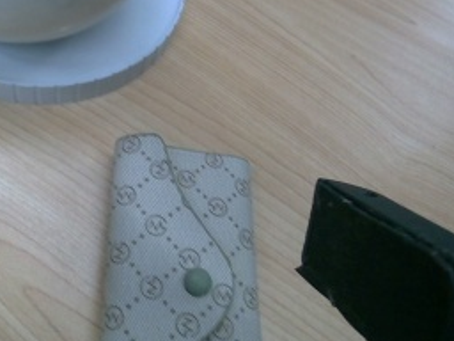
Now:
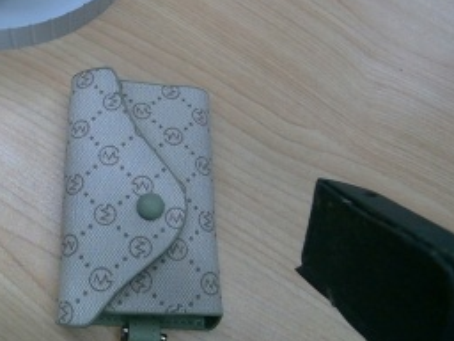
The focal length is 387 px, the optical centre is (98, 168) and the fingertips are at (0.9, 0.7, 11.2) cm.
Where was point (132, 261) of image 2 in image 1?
[179, 340]
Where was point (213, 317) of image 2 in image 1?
out of view
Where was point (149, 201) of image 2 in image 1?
[197, 276]
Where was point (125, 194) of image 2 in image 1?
[171, 267]
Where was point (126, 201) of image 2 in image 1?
[173, 274]
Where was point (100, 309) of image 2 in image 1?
out of view
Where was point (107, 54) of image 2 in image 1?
[147, 115]
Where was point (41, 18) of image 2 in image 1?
[87, 78]
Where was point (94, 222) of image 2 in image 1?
[141, 295]
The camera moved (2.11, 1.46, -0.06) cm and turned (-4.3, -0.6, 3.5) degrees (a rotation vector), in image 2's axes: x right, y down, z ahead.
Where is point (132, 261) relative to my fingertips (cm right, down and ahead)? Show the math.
Same point in image 1: (179, 340)
Lens distortion: small
Without the rotation = (179, 340) rotated by (4.3, 0.6, -3.5) degrees = (190, 301)
Parallax in x = 190 − 132 = 58 px
Pixels from centre = 190 − 98 = 92 px
Depth = (focal length × move right − pixels from centre × move ahead) / parallax = (387 × 2.11 − 92 × (-0.06)) / 58 = (816.57 − (-5.52)) / 58 = 822.09 / 58 = 14.2 cm
Right of the camera = (x − centre x) × depth / focal length = (132 − 98) × 14.2 / 387 = 1.2 cm
Down from the camera = (y − centre y) × depth / focal length = (261 − 168) × 14.2 / 387 = 3.4 cm
From the fingertips = (right, down, depth) − fingertips = (1.2, 3.4, 14.2) − (0.9, 0.7, 11.2) = (0.3, 2.7, 3.0) cm
Would the fingertips close on that exact spot? no
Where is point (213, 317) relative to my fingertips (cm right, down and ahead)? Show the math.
Same point in image 1: out of view, so can't triangulate
Depth by eye ≈ 15.1 cm
Right of the camera = (x − centre x) × depth / focal length = (213 − 98) × 15.1 / 387 = 4.5 cm
Down from the camera = (y − centre y) × depth / focal length = (317 − 168) × 15.1 / 387 = 5.8 cm
From the fingertips = (right, down, depth) − fingertips = (4.5, 5.8, 15.1) − (0.9, 0.7, 11.2) = (3.6, 5.1, 3.9) cm
Would the fingertips close on that exact spot? no
